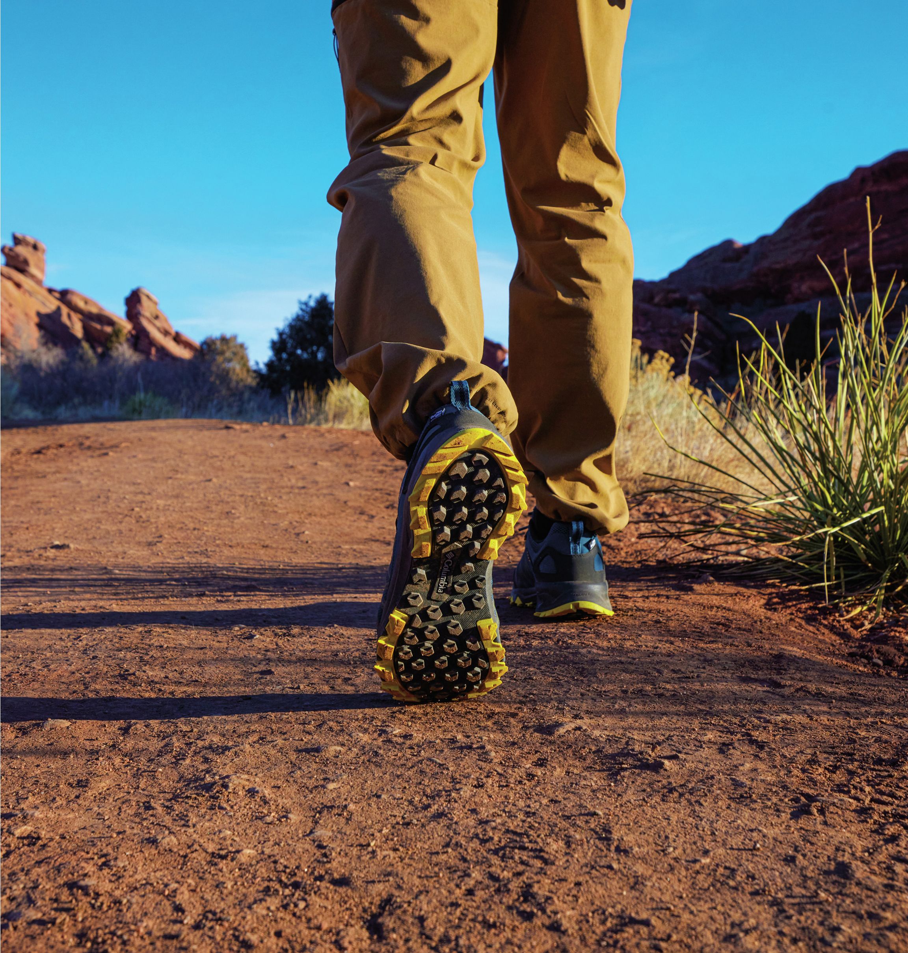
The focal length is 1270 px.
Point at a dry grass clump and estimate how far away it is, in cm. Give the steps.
Position in the image: (812, 463)
Edge pixels: (777, 577), (869, 206)
Size in pixels = sqrt((869 - 777)^2 + (577 - 206)^2) = 382 px
Real size: about 50.2 cm
Distance = focal length * real size / size in pixels = 1270 * 50.2 / 382 = 166.9 cm
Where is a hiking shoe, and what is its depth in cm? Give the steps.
Position in the image: (450, 557)
Edge pixels: (430, 700), (467, 386)
Size in pixels = sqrt((467 - 430)^2 + (700 - 386)^2) = 316 px
Real size: about 26.4 cm
Distance = focal length * real size / size in pixels = 1270 * 26.4 / 316 = 106.1 cm
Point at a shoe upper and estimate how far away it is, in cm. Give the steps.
Position in the image: (559, 555)
Edge pixels: (520, 557), (601, 554)
Size in pixels = sqrt((601 - 520)^2 + (557 - 554)^2) = 81 px
Real size: about 8.7 cm
Distance = focal length * real size / size in pixels = 1270 * 8.7 / 81 = 136.4 cm
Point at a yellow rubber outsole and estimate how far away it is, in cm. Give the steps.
Position in the image: (484, 553)
Edge pixels: (423, 700), (482, 429)
Size in pixels = sqrt((482 - 423)^2 + (700 - 429)^2) = 277 px
Real size: about 23.0 cm
Distance = focal length * real size / size in pixels = 1270 * 23.0 / 277 = 105.5 cm
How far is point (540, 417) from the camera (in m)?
1.384
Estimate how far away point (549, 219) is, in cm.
132.7
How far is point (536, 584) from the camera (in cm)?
138.7
